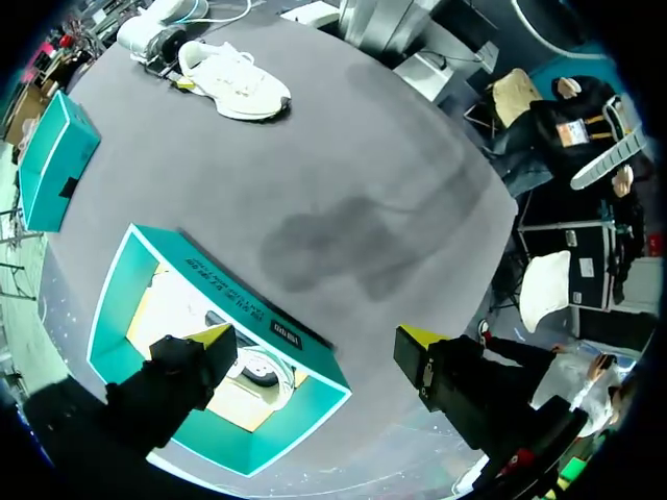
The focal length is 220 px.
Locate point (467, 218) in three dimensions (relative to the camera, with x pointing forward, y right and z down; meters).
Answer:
(0.447, 0.339, -0.074)

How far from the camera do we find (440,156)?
433mm

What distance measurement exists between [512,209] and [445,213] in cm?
30.8

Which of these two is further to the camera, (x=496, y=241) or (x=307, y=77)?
(x=496, y=241)

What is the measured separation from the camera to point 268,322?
0.983ft

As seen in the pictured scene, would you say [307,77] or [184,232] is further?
[307,77]

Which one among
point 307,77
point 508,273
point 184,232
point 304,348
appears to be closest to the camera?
point 304,348

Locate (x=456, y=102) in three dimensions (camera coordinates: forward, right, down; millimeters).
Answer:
(1292, 1097, -1224)

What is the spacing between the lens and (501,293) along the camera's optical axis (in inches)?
56.63

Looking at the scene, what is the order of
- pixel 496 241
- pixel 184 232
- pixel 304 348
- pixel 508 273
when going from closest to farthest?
pixel 304 348, pixel 184 232, pixel 496 241, pixel 508 273

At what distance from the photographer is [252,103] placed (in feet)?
1.026

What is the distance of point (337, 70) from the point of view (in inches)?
15.41

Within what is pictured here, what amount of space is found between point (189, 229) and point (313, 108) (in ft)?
1.103

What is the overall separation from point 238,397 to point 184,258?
0.979 ft

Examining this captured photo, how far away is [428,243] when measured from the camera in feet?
1.397

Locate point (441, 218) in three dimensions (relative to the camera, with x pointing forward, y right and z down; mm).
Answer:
(432, 253, -67)

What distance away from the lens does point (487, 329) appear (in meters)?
1.395

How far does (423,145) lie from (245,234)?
16.61 inches

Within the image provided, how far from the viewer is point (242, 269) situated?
36.3cm

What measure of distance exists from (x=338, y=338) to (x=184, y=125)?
0.534 meters

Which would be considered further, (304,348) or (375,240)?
(375,240)

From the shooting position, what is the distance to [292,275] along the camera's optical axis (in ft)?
1.242

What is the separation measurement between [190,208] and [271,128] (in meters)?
0.215
